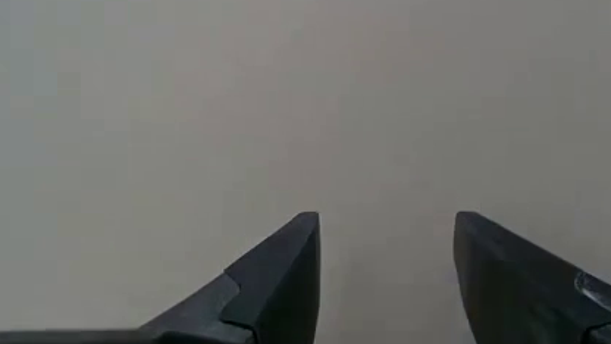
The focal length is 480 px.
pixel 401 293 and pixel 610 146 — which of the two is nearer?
pixel 401 293

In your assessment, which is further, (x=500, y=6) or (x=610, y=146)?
(x=500, y=6)

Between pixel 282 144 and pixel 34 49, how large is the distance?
0.333ft

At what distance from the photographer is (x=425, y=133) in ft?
0.582

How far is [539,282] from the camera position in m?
0.069

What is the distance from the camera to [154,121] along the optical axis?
17.6 cm

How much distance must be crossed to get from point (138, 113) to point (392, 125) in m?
0.094

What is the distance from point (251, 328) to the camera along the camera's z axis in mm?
60

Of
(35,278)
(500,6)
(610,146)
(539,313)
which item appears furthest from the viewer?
(500,6)

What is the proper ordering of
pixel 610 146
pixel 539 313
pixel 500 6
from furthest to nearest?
1. pixel 500 6
2. pixel 610 146
3. pixel 539 313

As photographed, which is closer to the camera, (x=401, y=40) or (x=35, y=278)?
(x=35, y=278)

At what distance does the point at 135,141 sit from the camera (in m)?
0.173

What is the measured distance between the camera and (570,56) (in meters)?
0.192

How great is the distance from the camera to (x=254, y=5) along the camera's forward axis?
19.6 centimetres

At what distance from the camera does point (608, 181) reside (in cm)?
17.3

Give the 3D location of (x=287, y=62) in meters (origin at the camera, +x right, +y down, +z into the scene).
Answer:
(-0.007, -0.043, 0.187)

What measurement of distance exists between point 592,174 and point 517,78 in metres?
0.047

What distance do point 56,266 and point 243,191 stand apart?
0.205 ft

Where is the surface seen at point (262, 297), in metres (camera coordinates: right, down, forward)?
(-0.006, 0.018, 0.068)

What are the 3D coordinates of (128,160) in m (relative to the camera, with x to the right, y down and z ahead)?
(-0.061, -0.004, 0.171)

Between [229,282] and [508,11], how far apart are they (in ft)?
0.602

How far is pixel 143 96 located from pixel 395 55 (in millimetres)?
99

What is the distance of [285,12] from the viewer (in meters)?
0.195
